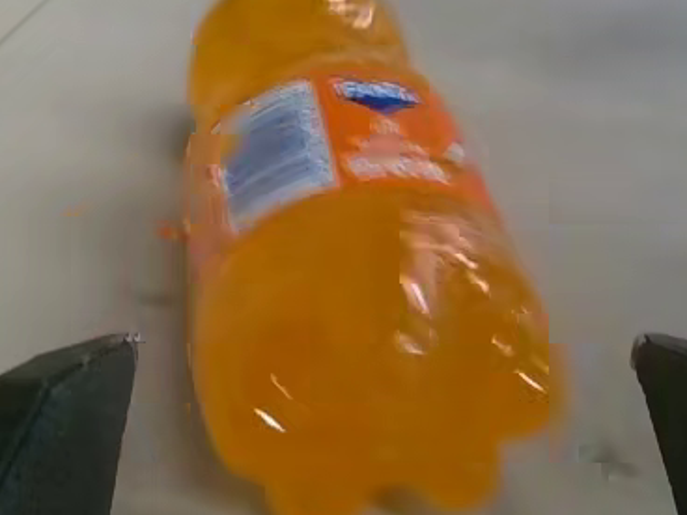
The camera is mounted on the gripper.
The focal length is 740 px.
**How distant is the surface at (x=338, y=157) from the bottle at (x=357, y=258) in millimeters? Answer in JSON.**
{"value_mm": 20}

**i need the depth for the bottle at (x=357, y=258)
(Unit: millimeters) Answer in JSON.**
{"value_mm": 110}

**For this image, determine the depth of the surface at (x=135, y=312). (Unit: millimeters) Answer in JSON.**
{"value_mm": 149}

**How far does the camera sit from the surface at (x=338, y=157) in millimeters? Answer in JSON.**
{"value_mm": 121}

